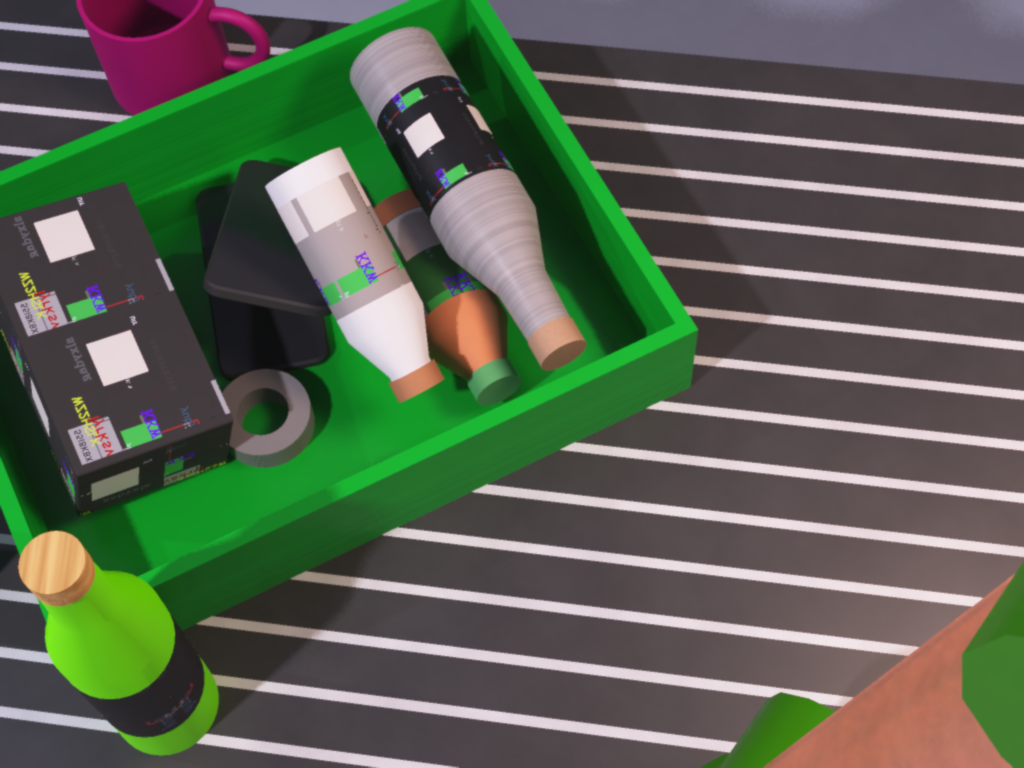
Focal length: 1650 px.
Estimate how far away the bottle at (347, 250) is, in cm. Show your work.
Actual size ~ 14.7 cm
Edge pixels: (301, 164), (422, 391)
Apparent size = sqrt((422 - 301)**2 + (391 - 164)**2) = 257 px
Depth = focal length * actual size / apparent size = 1650 * 14.7 / 257 = 94.4 cm
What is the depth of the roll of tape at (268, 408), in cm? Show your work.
Actual size ~ 6.2 cm
Edge pixels: (264, 369), (274, 466)
Apparent size = sqrt((274 - 264)**2 + (466 - 369)**2) = 98 px
Depth = focal length * actual size / apparent size = 1650 * 6.2 / 98 = 104.4 cm
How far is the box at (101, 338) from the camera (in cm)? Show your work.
Actual size ~ 18.1 cm
Edge pixels: (46, 204), (162, 485)
Apparent size = sqrt((162 - 46)**2 + (485 - 204)**2) = 304 px
Depth = focal length * actual size / apparent size = 1650 * 18.1 / 304 = 98.2 cm
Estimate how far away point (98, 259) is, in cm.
97.4
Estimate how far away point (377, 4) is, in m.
2.29
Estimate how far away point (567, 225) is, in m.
1.08
